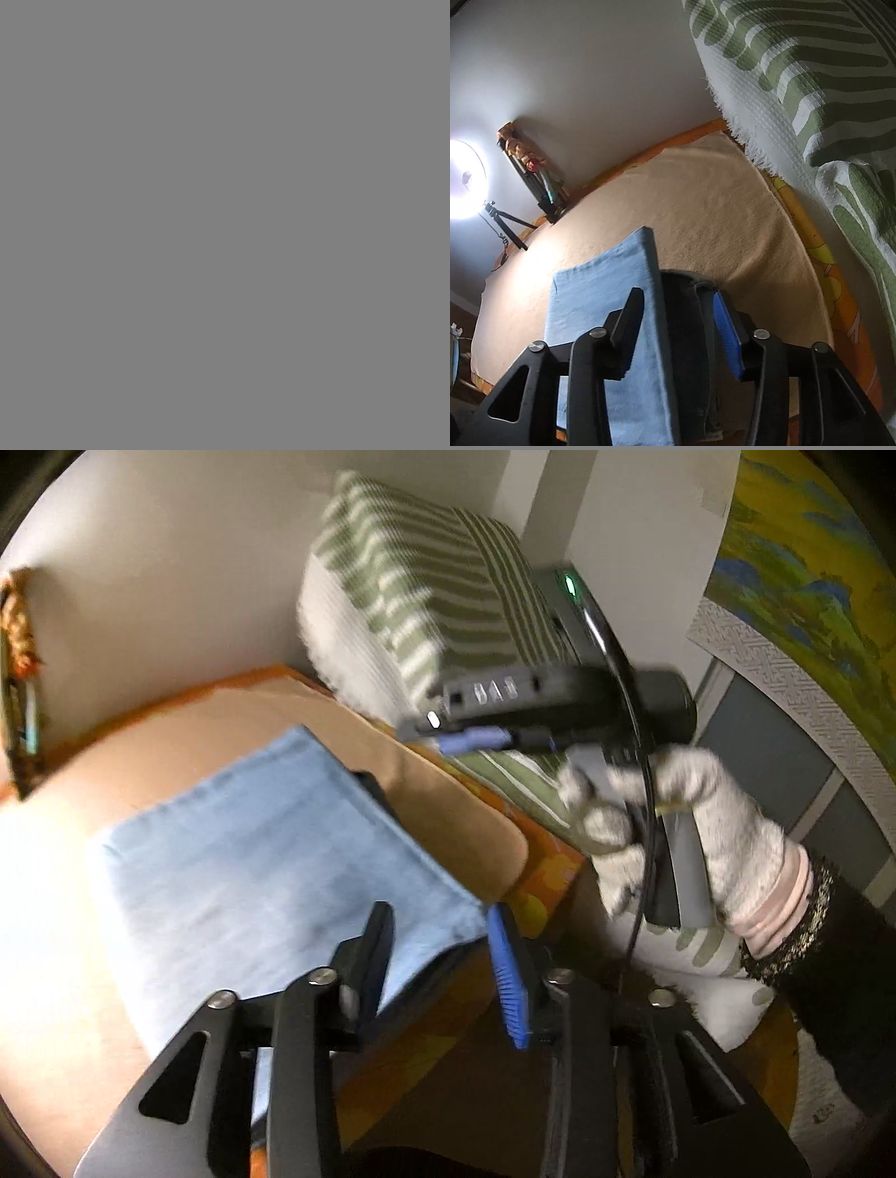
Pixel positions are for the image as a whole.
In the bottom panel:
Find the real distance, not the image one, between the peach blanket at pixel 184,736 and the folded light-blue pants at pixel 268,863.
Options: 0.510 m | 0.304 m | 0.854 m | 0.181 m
0.304 m
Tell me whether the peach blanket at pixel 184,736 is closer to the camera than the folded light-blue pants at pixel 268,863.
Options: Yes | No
No
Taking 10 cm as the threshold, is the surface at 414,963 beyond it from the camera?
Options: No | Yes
Yes
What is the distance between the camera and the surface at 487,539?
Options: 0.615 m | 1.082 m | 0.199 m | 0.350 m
0.615 m
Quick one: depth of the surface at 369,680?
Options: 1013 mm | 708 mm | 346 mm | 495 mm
495 mm
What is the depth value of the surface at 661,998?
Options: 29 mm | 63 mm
63 mm
